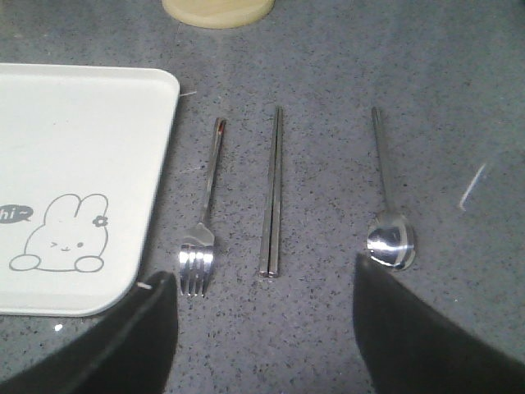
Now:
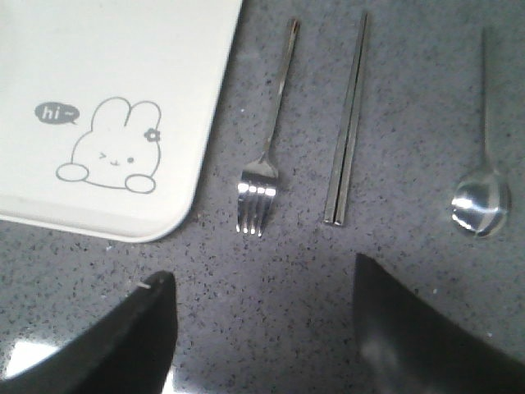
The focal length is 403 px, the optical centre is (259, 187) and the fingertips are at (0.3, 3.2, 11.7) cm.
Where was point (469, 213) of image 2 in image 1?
[384, 251]
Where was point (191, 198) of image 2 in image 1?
[136, 270]
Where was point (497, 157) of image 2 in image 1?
[399, 203]
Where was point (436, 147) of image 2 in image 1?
[348, 201]
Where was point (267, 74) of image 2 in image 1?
[201, 161]
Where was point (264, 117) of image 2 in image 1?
[200, 195]
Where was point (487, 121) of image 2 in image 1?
[385, 176]
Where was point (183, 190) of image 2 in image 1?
[128, 264]
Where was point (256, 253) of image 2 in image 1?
[200, 311]
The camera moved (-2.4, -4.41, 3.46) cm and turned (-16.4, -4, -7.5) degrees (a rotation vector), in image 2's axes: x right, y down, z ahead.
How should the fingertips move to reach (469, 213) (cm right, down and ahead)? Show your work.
Match in image 1: (384, 251)
Lens distortion: small
Corrected for the turn = (384, 251) rotated by (16.4, 4, 7.5) degrees = (412, 153)
Parallax in y = 153 - 213 = -60 px
Pixels from centre = 153 - 187 = -34 px
Depth = (focal length * move down - pixels from centre * move ahead) / parallax = (403 * (-4.41) - (-34) * 3.46) / (-60) = (-1777.23 - (-117.64)) / (-60) = -1659.59 / (-60) = 27.7 cm
Right of the camera = (x - centre x) * depth / focal length = (469 - 259) * 27.7 / 403 = 14.4 cm
Down from the camera = (y - centre y) * depth / focal length = (213 - 187) * 27.7 / 403 = 1.8 cm
Offset = (right, down, depth) - fingertips = (14.4, 1.8, 27.7) - (0.3, 3.2, 11.7) = (14.1, -1.4, 16.0) cm
Is that point where the fingertips would close? no
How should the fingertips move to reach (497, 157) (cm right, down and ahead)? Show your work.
Match in image 1: (399, 203)
Lens distortion: small
Corrected for the turn = (399, 203) rotated by (16.4, 4, 7.5) degrees = (440, 106)
Parallax in x = 440 - 497 = -57 px
Pixels from centre = 440 - 259 = 181 px
Depth = (focal length * move right - pixels from centre * move ahead) / parallax = (403 * (-2.4) - 181 * 3.46) / (-57) = (-967.2 - 626.26) / (-57) = -1593.46 / (-57) = 28.0 cm
Right of the camera ≈ 16.4 cm
Down from the camera ≈ -2.1 cm
Offset = (right, down, depth) - fingertips = (16.4, -2.1, 28.0) - (0.3, 3.2, 11.7) = (16.1, -5.3, 16.3) cm
Is that point where the fingertips would close? no
